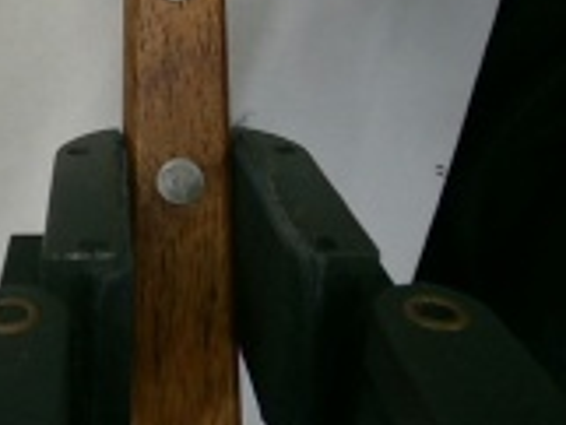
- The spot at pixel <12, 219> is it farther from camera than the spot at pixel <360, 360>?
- yes
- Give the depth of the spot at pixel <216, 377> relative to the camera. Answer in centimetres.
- about 8.6 cm
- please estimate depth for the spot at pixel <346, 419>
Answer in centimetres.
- about 7.8 cm
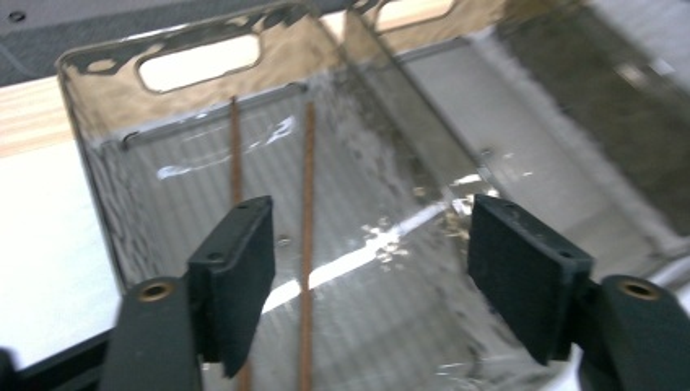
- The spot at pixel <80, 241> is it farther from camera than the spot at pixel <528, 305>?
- yes
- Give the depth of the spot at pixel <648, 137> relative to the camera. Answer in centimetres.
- about 25.0 cm
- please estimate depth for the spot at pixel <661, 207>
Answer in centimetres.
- about 26.1 cm
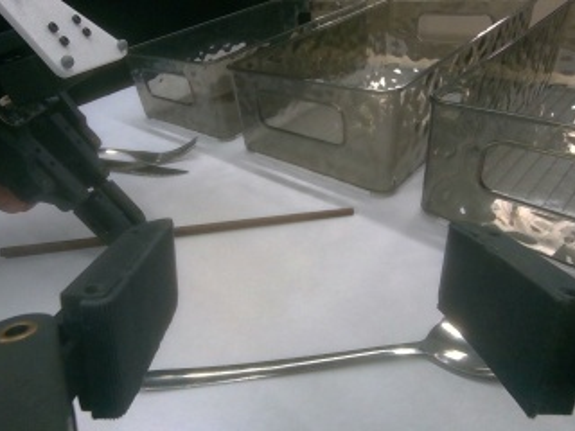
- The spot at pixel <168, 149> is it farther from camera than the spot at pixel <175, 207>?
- yes
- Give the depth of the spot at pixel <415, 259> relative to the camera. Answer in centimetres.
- about 22.8 cm
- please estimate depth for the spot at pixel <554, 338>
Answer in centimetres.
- about 7.1 cm
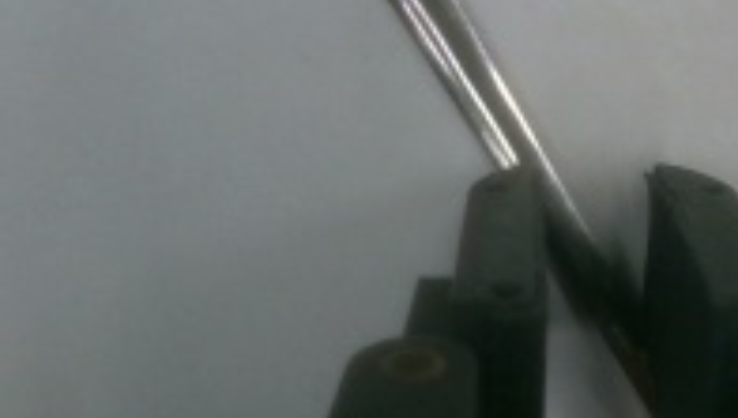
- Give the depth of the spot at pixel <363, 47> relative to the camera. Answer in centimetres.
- about 11.1 cm
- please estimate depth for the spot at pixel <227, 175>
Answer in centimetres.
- about 11.7 cm
